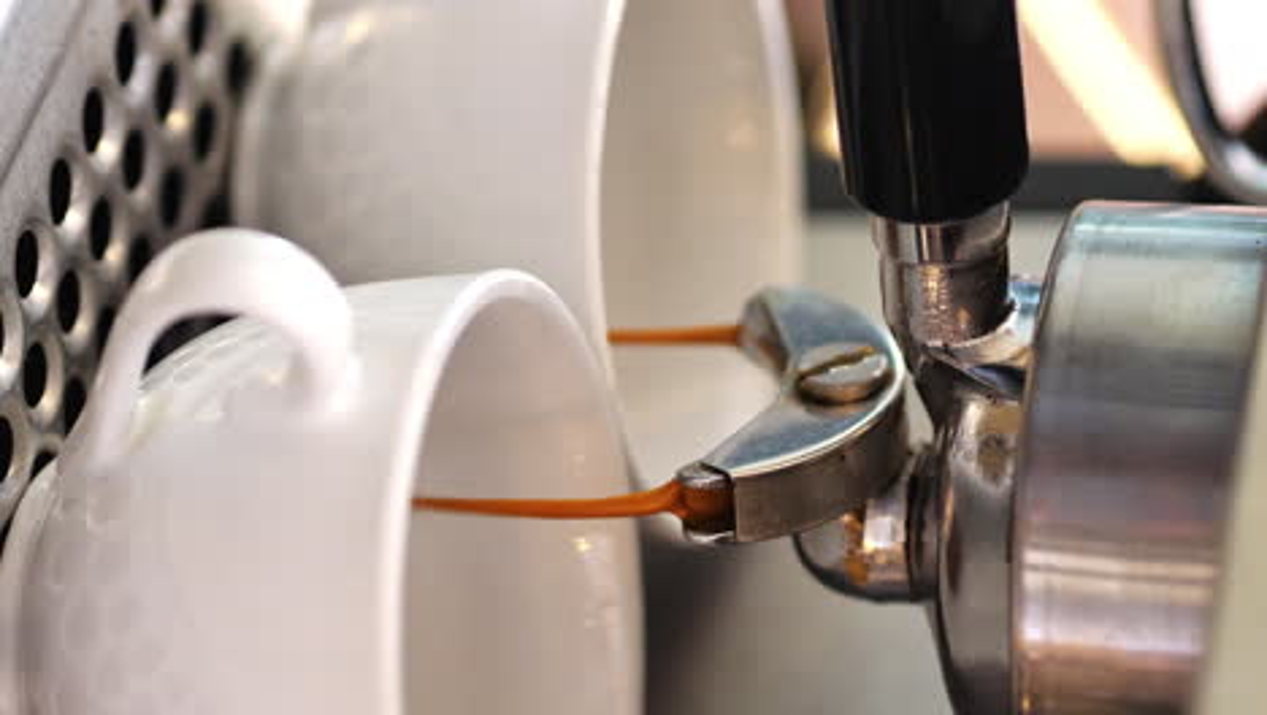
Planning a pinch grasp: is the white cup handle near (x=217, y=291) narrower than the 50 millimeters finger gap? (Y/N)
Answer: Y.
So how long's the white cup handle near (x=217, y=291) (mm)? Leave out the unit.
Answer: 33
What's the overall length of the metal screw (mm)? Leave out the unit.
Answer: 12
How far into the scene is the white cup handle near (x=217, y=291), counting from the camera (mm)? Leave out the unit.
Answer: 274
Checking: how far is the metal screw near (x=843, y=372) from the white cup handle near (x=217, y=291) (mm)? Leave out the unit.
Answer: 90
